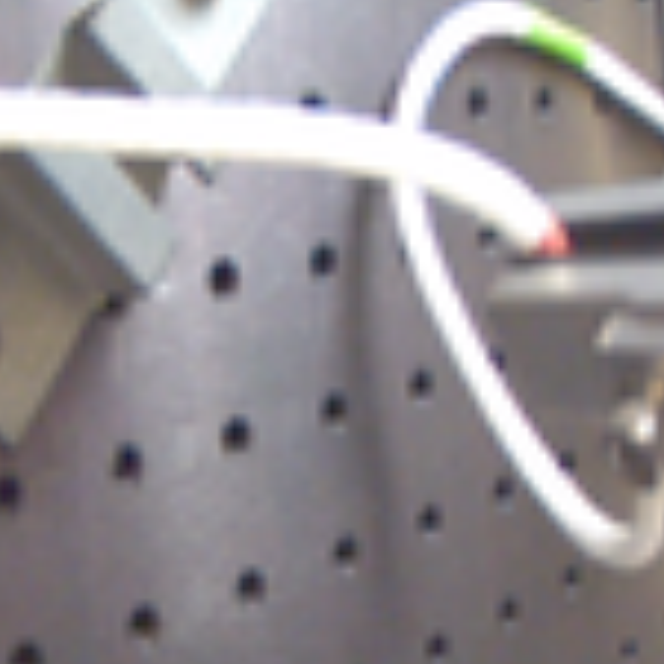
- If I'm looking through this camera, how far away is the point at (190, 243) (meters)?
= 0.182
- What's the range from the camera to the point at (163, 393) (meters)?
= 0.179
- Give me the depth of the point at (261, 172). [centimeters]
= 19.1
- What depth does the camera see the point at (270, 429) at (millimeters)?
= 193
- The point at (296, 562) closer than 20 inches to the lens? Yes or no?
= yes
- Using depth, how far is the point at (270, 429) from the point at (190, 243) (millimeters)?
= 34
